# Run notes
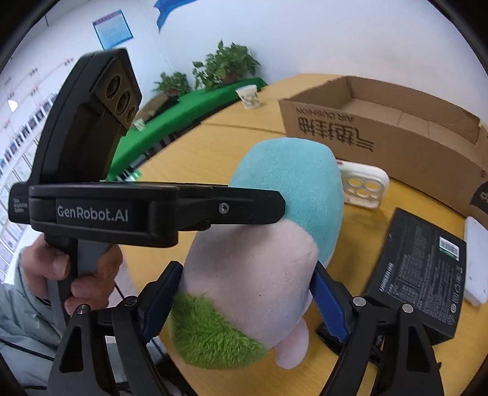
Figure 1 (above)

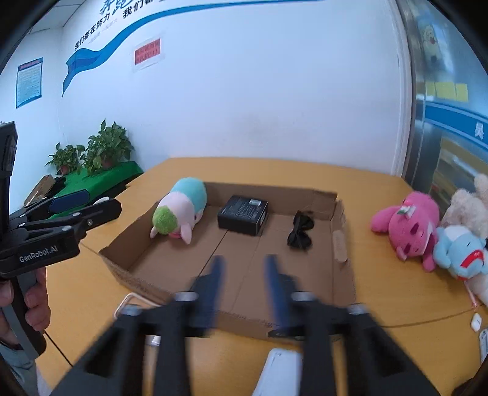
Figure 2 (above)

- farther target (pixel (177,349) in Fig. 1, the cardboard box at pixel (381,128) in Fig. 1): cardboard box at pixel (381,128) in Fig. 1
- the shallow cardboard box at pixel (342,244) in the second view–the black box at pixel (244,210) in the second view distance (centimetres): 23.9
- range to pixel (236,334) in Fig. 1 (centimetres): 7.7
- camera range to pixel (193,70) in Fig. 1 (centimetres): 115.9
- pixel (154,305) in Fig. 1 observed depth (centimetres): 6.9
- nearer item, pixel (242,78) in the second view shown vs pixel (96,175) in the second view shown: pixel (242,78) in the second view shown
